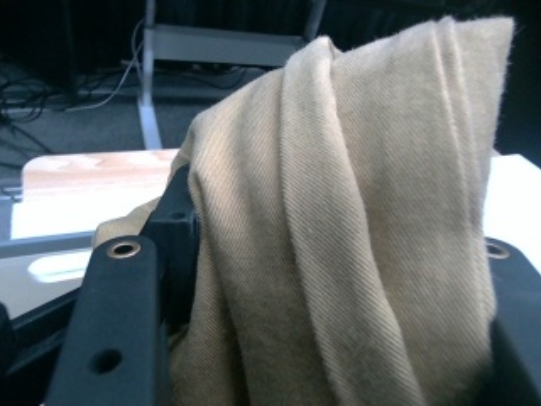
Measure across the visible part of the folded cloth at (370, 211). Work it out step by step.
Actual size ≈ 5.5 cm
Edge pixels: (198, 211), (482, 211)
Size in the image = 482 − 198 = 284 px
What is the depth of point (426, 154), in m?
0.06
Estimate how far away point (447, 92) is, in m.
0.06
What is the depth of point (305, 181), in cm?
6.8
